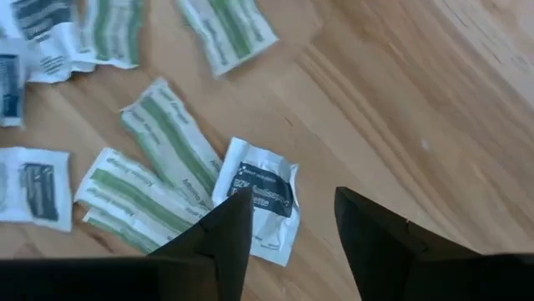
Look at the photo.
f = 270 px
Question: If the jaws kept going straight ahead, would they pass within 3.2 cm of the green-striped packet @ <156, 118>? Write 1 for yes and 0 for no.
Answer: 0

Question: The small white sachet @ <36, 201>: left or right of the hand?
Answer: left

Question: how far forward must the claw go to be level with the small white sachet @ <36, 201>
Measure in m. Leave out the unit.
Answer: 0.047

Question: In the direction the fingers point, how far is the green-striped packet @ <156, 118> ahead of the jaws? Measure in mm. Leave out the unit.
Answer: 45

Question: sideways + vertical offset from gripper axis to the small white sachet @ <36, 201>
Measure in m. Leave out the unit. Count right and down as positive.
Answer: -0.155, 0.031

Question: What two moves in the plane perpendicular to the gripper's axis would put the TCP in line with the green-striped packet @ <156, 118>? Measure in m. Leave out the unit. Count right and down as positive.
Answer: -0.072, -0.021

